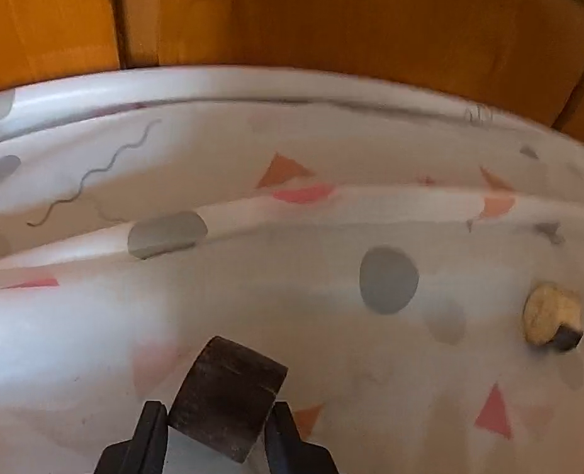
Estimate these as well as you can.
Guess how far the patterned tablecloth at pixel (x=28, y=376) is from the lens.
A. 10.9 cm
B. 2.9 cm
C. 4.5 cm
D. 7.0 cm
A
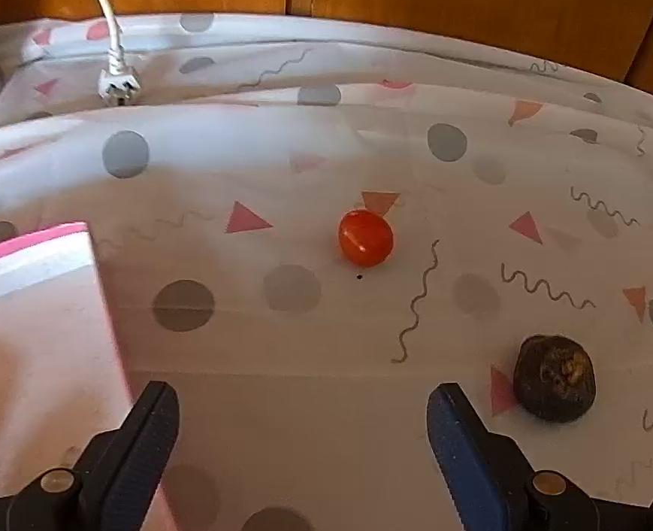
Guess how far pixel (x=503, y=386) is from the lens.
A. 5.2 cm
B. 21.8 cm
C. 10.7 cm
B
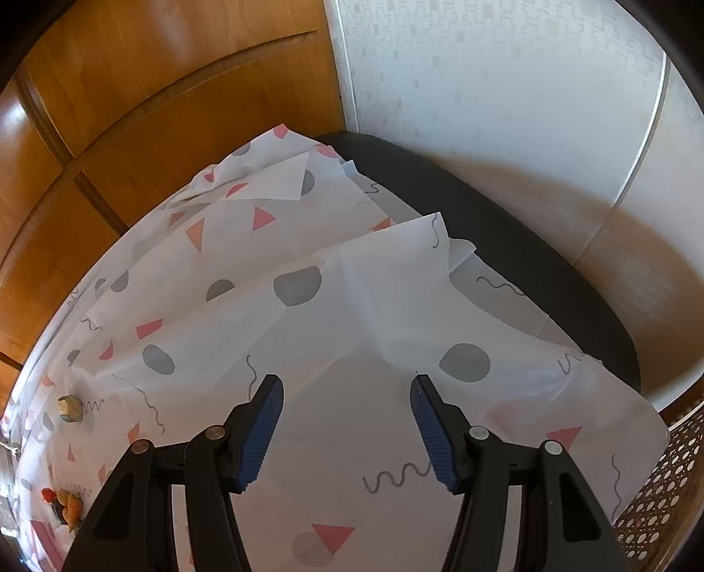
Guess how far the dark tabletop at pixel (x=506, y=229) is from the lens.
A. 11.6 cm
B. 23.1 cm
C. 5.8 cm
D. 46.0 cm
B
